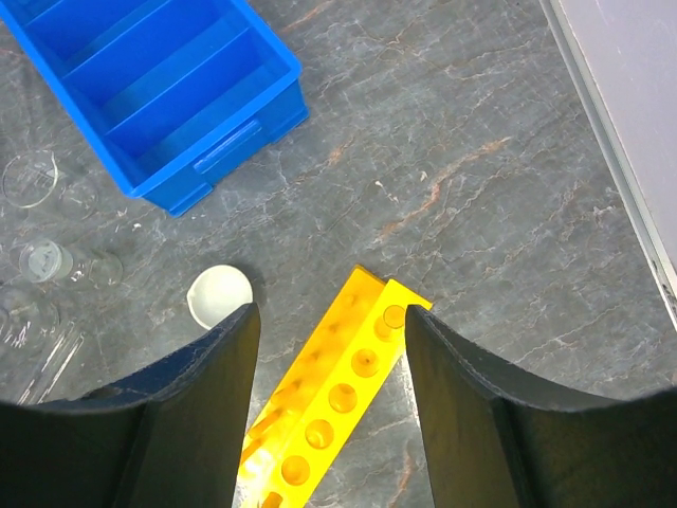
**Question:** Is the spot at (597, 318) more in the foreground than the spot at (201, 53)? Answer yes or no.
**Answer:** yes

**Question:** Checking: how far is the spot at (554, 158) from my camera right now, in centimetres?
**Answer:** 42.7 centimetres

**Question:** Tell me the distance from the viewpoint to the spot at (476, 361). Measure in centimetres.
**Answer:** 9.1 centimetres

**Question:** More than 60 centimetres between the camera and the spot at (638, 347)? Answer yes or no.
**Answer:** no

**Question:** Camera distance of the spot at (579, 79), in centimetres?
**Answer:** 43.9 centimetres

